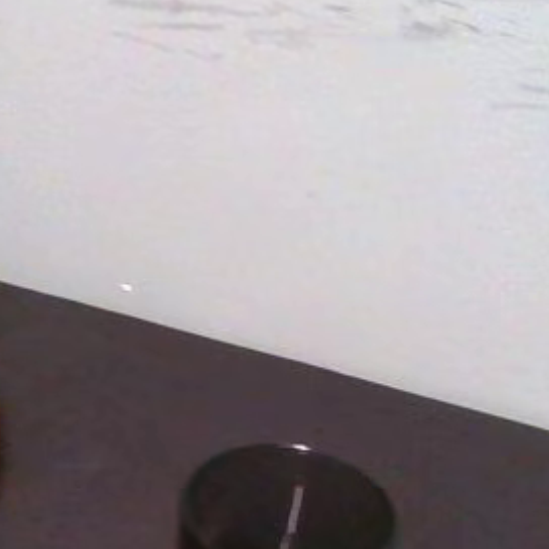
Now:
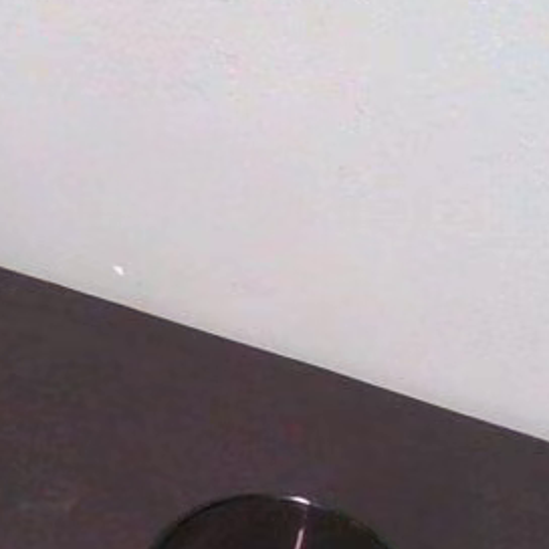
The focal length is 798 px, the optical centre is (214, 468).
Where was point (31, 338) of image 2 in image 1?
[55, 342]
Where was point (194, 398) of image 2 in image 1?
[195, 386]
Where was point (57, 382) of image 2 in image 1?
[79, 375]
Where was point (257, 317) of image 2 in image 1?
[246, 322]
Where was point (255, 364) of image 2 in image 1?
[245, 360]
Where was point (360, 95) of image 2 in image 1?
[324, 135]
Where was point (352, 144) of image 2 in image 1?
[319, 174]
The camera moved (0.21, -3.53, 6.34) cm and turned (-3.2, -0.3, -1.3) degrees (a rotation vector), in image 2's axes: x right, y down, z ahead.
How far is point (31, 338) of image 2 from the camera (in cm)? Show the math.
In image 1: (55, 342)
Lens distortion: small
Without the rotation = (55, 342) rotated by (3.2, 0.3, 1.3) degrees = (61, 292)
Shift in y = 292 − 338 = -46 px
Pixels from centre = 292 − 468 = -176 px
Depth = (focal length × move down − pixels from centre × move ahead) ÷ shift = (798 × (-3.53) − (-176) × 6.34) ÷ (-46) = (-2816.94 − (-1115.84)) ÷ (-46) = -1701.1 ÷ (-46) = 37.0 cm
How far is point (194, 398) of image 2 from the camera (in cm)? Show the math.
In image 1: (195, 386)
Lens distortion: small
Without the rotation = (195, 386) rotated by (3.2, 0.3, 1.3) degrees = (201, 340)
Shift in y = 340 − 398 = -58 px
Pixels from centre = 340 − 468 = -128 px
Depth = (focal length × move down − pixels from centre × move ahead) ÷ shift = (798 × (-3.53) − (-128) × 6.34) ÷ (-58) = (-2816.94 − (-811.52)) ÷ (-58) = -2005.42 ÷ (-58) = 34.6 cm
